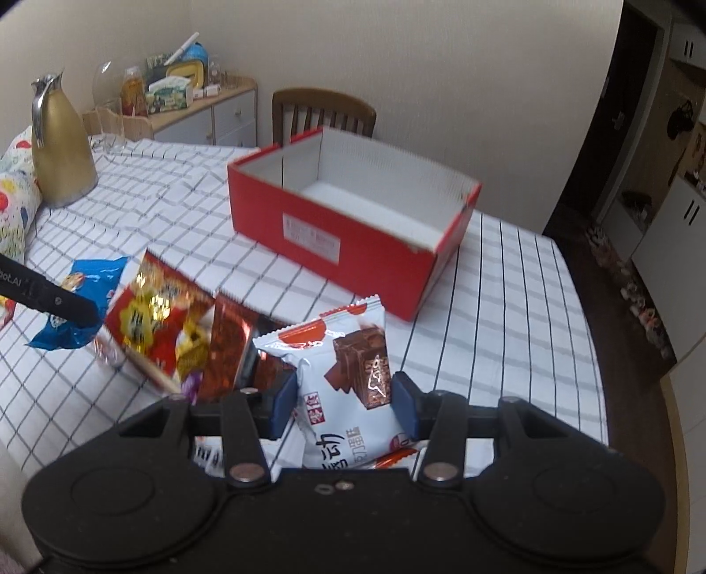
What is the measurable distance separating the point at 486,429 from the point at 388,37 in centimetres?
122.6

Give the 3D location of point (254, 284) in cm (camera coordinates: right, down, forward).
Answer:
(-11.0, -2.0, 38.4)

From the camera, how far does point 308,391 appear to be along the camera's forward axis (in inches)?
5.55

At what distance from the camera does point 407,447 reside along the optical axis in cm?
14.3

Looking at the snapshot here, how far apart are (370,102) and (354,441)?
1221 mm

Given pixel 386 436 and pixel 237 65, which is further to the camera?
pixel 237 65

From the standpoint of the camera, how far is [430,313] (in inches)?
15.09

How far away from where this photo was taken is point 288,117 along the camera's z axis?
3.808 feet

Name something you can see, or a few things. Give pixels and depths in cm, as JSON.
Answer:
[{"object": "white brownie packet", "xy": [349, 393], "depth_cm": 14.3}, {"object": "open red box", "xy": [353, 221], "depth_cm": 31.3}]

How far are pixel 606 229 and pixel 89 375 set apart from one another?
3229 mm

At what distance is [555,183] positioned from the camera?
104.5cm

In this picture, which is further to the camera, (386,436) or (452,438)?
(386,436)

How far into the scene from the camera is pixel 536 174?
1.05 m

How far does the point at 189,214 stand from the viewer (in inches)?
18.52

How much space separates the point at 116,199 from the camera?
1.609ft

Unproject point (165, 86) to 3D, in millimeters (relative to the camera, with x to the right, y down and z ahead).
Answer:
(-574, -679, 758)

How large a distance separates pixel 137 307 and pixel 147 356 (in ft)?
0.16

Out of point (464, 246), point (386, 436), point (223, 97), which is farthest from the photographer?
point (223, 97)
